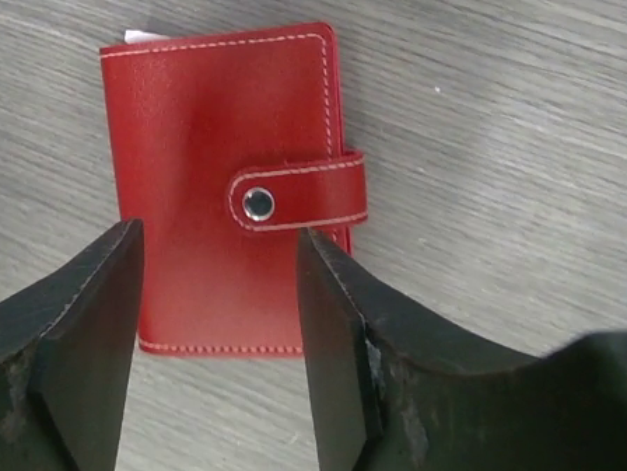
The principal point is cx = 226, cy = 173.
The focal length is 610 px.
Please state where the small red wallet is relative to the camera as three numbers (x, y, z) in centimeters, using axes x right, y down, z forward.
(0.3, -0.1, 18.9)
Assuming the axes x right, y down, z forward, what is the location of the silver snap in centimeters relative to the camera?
(1.0, 0.8, 18.6)
